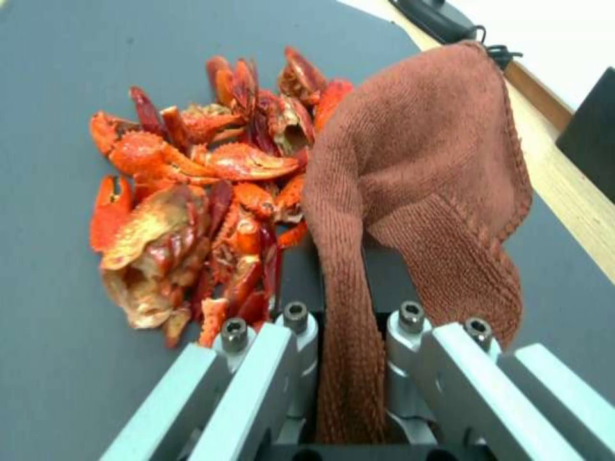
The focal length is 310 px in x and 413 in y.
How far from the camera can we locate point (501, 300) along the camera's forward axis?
12.6 cm

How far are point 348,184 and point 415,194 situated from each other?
0.038 meters

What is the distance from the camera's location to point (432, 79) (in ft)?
0.444

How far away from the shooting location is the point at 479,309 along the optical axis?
0.126 meters

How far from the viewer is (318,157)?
11.8 centimetres

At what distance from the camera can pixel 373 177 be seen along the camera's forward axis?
12.5 cm

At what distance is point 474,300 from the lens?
12.6 cm

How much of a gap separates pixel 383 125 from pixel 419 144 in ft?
0.069

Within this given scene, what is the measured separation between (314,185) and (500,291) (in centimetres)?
8.2

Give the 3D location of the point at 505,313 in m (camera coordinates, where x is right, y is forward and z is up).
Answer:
(0.081, 0.127, -0.025)

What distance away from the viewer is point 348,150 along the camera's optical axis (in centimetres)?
11.4

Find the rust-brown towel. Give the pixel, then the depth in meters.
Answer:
(423,186), 0.132 meters

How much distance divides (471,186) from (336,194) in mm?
72

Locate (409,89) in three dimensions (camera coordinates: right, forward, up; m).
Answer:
(0.043, 0.128, 0.044)

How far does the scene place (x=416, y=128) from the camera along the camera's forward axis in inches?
5.11
